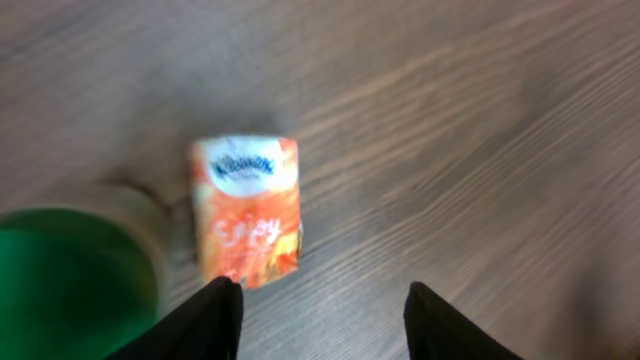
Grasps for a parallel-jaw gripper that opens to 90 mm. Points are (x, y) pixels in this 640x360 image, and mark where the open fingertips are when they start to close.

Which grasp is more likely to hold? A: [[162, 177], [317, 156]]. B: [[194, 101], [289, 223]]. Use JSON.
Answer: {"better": "A", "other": "finger_hits_object"}

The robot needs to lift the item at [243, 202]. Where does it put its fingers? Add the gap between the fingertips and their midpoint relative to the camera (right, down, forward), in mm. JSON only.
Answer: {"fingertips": [[172, 210], [312, 200]], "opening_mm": 73, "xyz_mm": [-40, 13, 174]}

